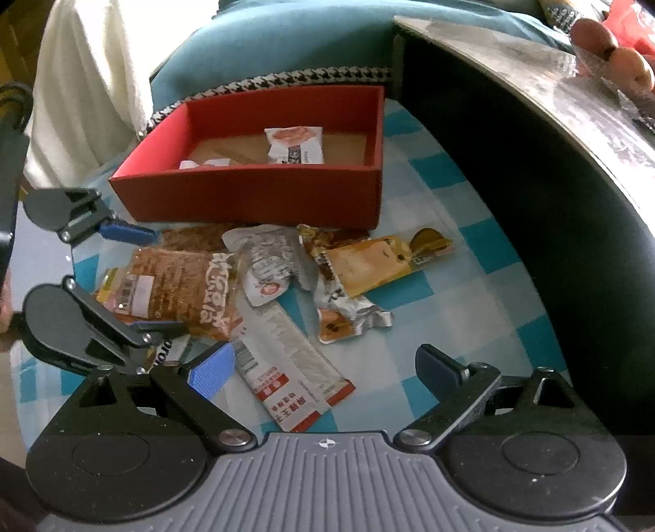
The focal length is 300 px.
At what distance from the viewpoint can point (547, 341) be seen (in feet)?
0.700

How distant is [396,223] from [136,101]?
373 millimetres

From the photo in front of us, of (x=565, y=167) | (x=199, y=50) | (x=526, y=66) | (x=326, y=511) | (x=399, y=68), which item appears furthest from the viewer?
(x=399, y=68)

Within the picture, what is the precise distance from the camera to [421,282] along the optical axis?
0.828 ft

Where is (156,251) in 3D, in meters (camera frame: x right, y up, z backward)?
(-0.149, 0.022, -0.239)

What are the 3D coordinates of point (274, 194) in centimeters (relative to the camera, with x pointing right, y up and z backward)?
(-4.4, 7.0, -25.2)

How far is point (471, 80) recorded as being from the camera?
0.224 meters

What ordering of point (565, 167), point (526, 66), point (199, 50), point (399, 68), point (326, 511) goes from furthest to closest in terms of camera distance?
point (399, 68) > point (199, 50) > point (526, 66) > point (565, 167) > point (326, 511)

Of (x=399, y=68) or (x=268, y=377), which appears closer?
(x=268, y=377)

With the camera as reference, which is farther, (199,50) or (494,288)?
(199,50)

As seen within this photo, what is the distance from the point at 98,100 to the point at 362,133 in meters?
0.411

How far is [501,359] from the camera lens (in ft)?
0.697

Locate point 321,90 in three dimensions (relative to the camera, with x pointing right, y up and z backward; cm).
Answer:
(-0.5, 23.2, -33.1)

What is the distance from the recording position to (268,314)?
0.236m

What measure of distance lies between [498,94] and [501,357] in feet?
0.726

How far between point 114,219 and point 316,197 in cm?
17.1

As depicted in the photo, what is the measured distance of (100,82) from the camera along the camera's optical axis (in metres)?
0.283

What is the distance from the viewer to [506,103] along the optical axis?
19.2 centimetres

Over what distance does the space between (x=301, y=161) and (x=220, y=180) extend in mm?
99

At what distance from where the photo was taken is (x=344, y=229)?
0.912 feet

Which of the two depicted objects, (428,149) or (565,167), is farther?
(428,149)

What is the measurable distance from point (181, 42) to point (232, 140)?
0.229m

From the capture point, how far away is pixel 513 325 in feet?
0.737
